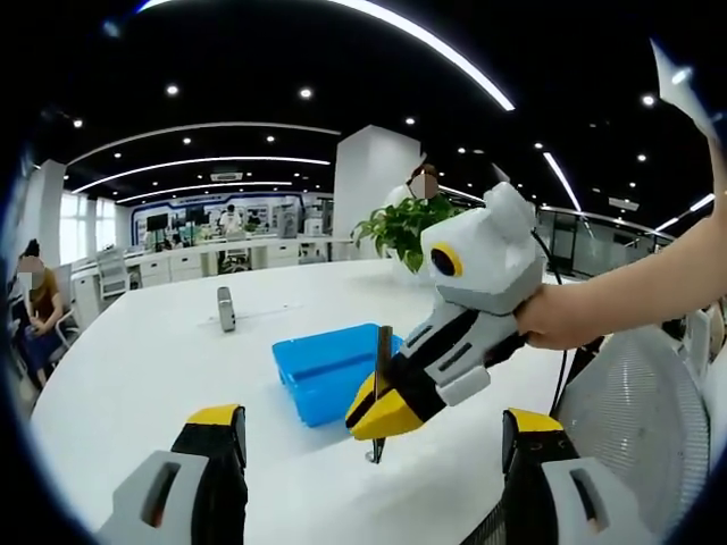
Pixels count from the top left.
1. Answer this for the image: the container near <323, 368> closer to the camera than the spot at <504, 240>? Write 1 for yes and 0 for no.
0
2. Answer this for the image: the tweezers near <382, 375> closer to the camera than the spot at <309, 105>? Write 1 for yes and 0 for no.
1
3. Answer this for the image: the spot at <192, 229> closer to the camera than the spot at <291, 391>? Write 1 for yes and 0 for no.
0
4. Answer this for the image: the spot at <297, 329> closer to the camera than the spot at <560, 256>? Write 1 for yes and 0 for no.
1
